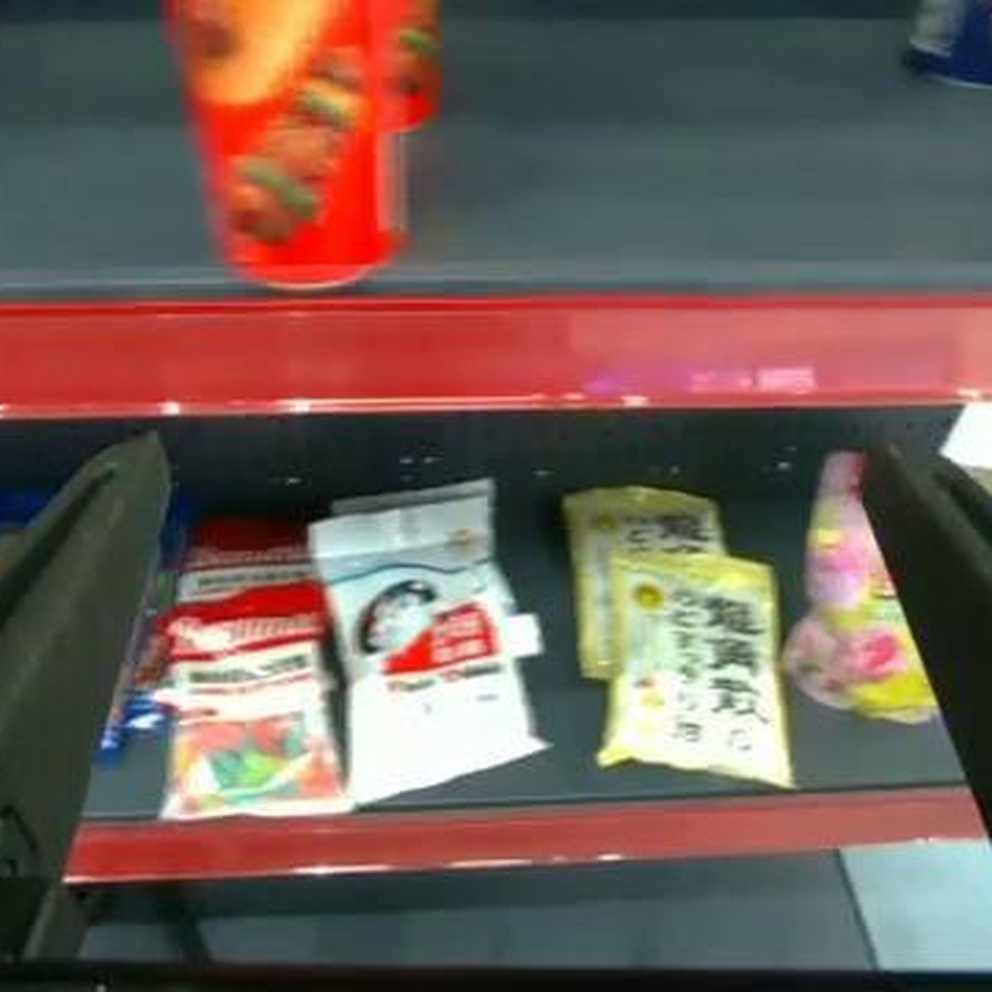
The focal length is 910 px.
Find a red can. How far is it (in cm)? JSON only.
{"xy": [287, 59], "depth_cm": 26.4}
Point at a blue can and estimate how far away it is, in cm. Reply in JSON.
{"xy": [974, 59], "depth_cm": 46.7}
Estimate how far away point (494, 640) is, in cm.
68.5
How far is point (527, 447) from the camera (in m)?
0.82
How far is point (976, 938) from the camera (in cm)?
100.4
